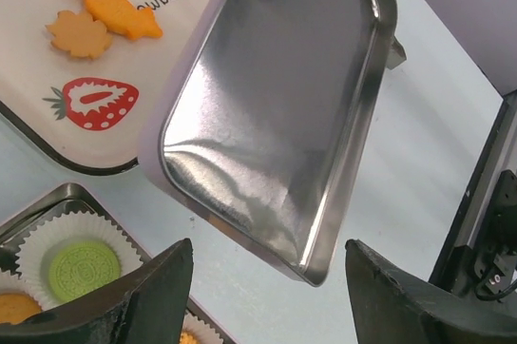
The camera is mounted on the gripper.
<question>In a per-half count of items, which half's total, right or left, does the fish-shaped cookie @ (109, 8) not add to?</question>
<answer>right</answer>
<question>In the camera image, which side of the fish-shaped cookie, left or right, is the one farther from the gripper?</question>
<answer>left</answer>
